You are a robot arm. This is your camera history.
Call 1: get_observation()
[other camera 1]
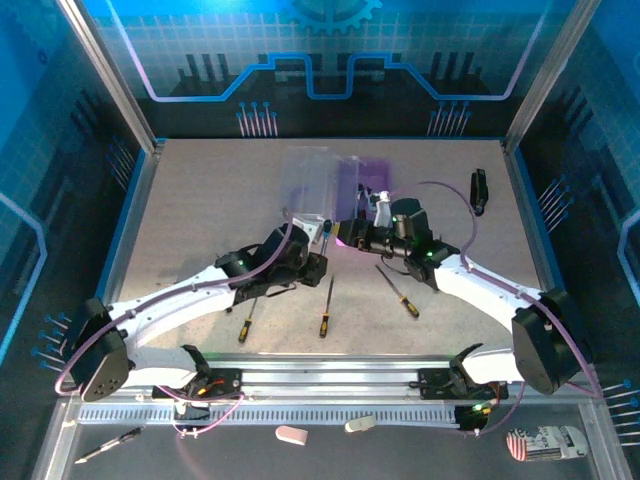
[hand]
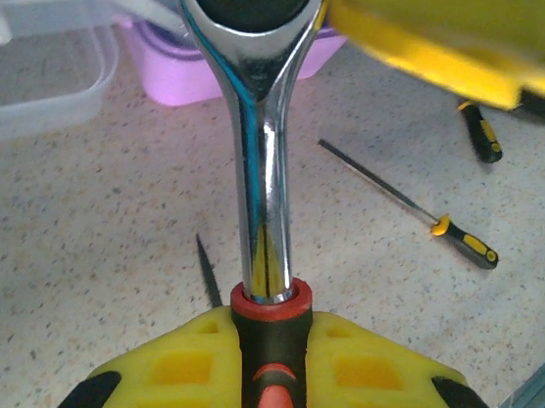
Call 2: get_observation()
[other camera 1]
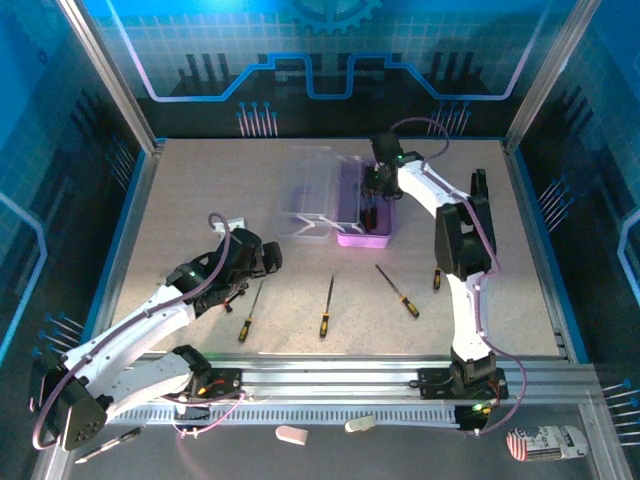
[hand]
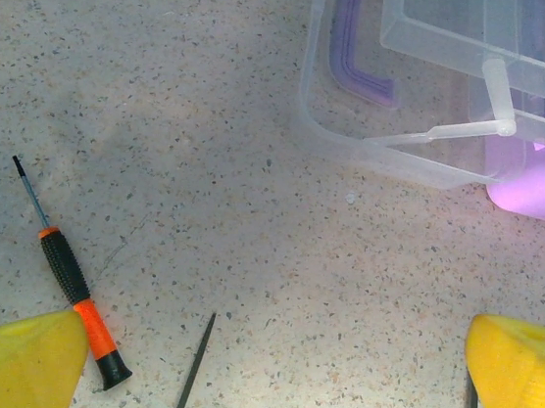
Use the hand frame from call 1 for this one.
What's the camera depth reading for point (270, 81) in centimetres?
6.5

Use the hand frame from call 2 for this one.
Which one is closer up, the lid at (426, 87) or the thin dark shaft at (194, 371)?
thin dark shaft

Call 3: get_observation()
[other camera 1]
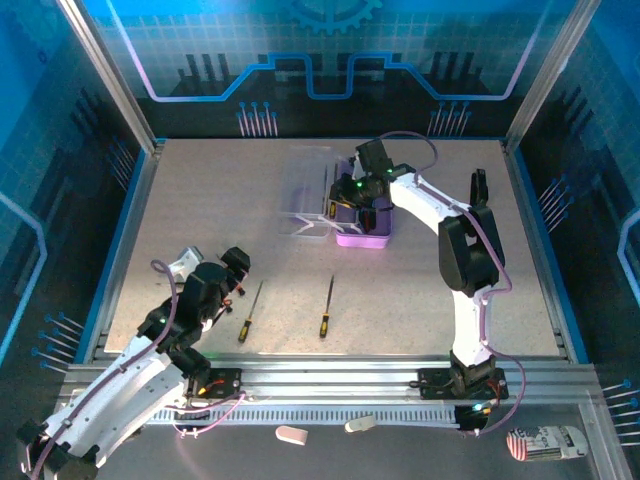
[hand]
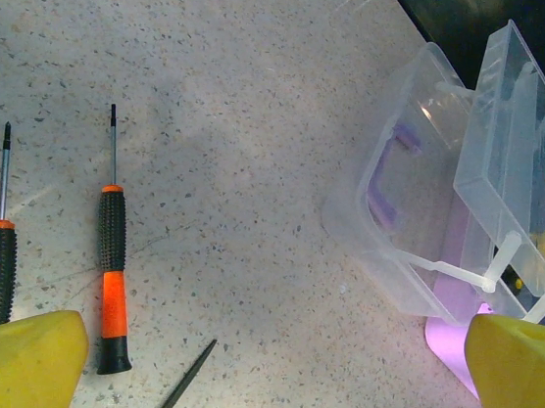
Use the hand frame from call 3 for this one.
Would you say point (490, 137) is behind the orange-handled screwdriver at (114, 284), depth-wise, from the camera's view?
yep

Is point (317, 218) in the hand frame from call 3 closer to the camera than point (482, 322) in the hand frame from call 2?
nope

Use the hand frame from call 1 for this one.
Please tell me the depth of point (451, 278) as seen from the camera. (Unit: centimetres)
30.3

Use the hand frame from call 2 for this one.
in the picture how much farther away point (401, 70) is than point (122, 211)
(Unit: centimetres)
8.1

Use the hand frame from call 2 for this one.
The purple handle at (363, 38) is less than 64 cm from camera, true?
yep

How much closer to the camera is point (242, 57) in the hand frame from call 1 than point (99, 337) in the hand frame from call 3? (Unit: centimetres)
12.8

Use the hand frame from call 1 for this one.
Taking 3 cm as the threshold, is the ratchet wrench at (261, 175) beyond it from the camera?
yep

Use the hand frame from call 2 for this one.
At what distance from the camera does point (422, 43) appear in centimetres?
16.9

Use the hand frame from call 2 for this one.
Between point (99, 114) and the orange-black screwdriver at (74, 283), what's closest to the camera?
orange-black screwdriver at (74, 283)

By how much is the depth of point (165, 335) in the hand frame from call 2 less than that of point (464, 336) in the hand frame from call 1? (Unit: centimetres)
7.0

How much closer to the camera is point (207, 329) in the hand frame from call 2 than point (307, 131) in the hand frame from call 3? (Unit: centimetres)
10.3

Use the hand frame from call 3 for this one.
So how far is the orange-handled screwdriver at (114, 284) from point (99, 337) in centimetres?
2.7

